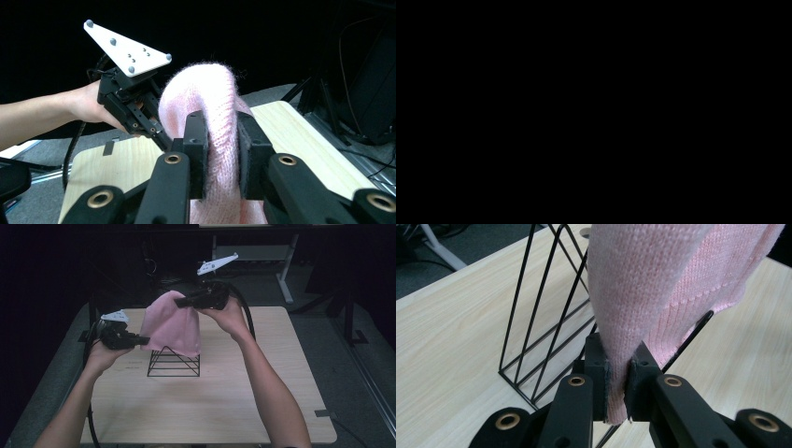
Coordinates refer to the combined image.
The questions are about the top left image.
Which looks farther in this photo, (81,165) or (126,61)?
(81,165)

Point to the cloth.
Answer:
[205,98]

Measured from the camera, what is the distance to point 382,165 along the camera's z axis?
3.921 ft

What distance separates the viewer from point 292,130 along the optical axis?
51.9cm

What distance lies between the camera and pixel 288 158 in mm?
70

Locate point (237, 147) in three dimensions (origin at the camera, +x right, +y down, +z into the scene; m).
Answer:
(0.017, 0.016, 0.088)

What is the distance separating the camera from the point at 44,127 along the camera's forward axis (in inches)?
12.52

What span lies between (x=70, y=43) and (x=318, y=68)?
1.387 m

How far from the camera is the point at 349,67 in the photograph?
1.224 metres

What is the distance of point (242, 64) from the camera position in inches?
49.31

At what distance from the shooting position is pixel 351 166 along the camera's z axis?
429 millimetres

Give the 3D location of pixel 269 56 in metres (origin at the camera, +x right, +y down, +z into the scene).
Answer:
(0.451, -0.349, 1.273)

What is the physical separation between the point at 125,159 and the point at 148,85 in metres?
0.282

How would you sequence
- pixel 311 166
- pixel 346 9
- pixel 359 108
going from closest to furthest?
pixel 311 166 → pixel 346 9 → pixel 359 108

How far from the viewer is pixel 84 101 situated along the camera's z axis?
28.0 cm

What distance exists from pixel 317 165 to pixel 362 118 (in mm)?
1126

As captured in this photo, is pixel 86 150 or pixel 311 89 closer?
pixel 86 150

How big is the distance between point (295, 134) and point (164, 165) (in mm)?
510
